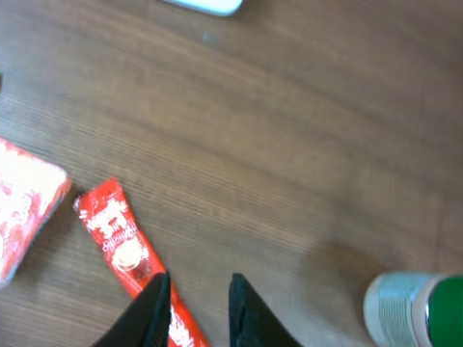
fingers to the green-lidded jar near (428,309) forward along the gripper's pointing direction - 8 cm.
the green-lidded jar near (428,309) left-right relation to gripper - Right.
